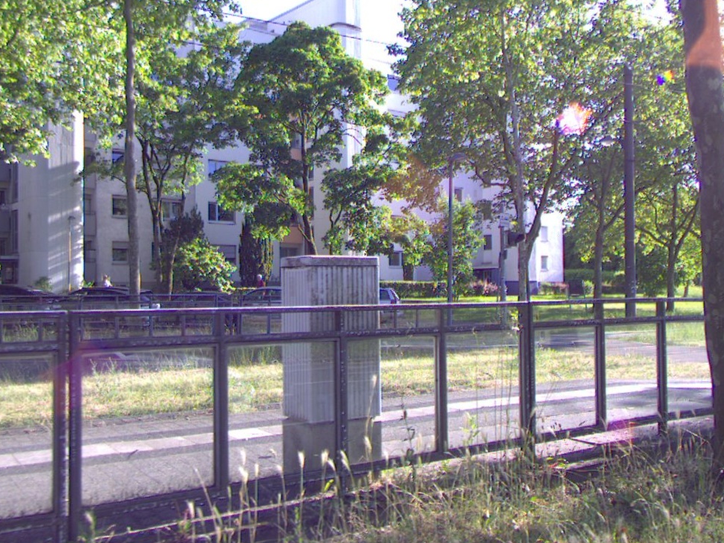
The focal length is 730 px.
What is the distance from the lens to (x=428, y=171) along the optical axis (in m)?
35.6

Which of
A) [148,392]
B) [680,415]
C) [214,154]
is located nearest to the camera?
[680,415]

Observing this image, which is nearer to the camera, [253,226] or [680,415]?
[680,415]

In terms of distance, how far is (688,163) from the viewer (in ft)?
15.6

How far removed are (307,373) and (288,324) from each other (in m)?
0.27

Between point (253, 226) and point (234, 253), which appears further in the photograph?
point (234, 253)

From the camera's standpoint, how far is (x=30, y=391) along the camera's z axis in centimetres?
844

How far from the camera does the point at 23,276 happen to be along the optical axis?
1473 inches

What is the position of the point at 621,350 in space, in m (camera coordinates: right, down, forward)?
(4.79, 1.42, 14.22)

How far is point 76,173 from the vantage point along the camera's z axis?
1422 inches

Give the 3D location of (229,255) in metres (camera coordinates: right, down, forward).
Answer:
(-9.24, -1.01, 49.61)

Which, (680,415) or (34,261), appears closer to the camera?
(680,415)

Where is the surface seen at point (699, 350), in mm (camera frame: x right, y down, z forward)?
(2110, 484, 4862)

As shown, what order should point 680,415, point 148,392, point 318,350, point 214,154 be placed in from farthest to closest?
1. point 214,154
2. point 148,392
3. point 680,415
4. point 318,350

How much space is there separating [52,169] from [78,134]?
2.51m

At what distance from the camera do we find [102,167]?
115 ft

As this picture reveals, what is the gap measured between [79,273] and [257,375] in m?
31.4

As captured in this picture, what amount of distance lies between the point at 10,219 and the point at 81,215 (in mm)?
4225

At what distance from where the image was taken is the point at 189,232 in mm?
45510

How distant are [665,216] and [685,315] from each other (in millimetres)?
48067

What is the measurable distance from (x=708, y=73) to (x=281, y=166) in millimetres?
32028

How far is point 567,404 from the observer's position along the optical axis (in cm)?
637

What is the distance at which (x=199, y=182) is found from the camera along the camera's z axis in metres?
47.9
